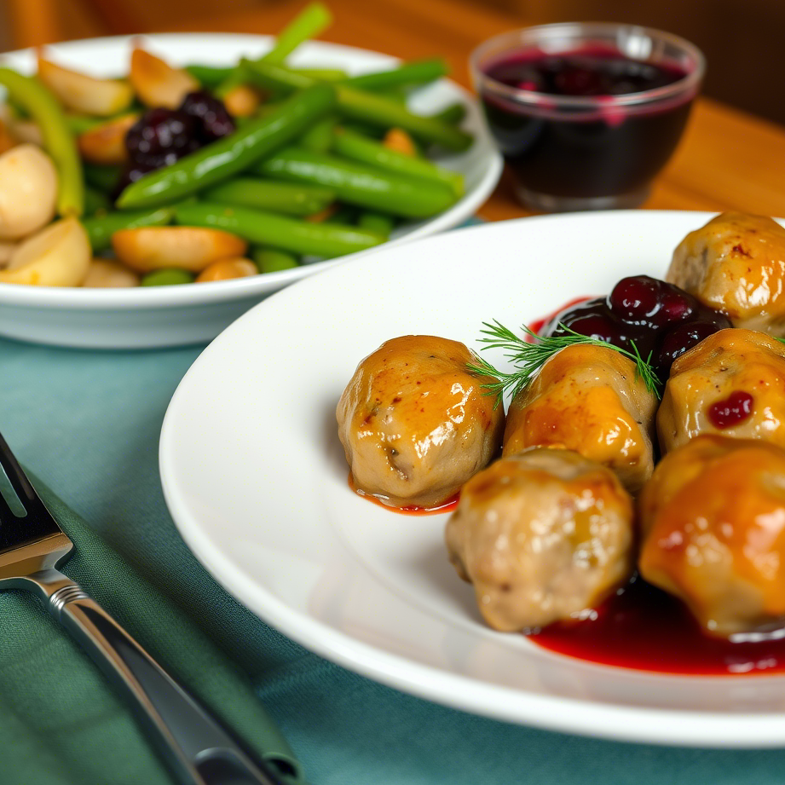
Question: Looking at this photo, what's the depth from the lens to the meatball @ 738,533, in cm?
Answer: 30.7 cm.

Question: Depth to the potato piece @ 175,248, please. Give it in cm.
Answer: 45.4 cm.

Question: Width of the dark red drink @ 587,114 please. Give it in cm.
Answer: 6.8 cm.

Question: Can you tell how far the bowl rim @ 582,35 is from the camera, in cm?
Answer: 53.9 cm.

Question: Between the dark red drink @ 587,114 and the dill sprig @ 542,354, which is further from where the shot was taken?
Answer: The dark red drink.

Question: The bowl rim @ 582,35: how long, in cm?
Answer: 7.8 cm.

